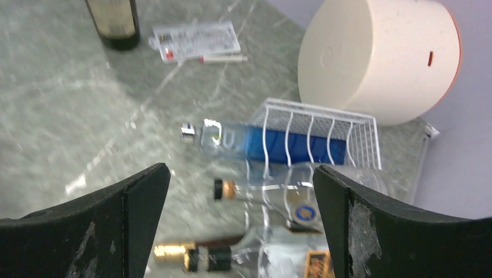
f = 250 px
**Question:** In the camera's image, would moving the blue bottle @ column 231, row 140 straight to the right head it toward the wine bottle @ column 113, row 13?
**Answer:** No.

**Question:** If someone at the camera is told to take the leftmost of the two, which do they pick, the blue bottle @ column 231, row 140 or the wine bottle @ column 113, row 13?
**Answer:** The wine bottle.

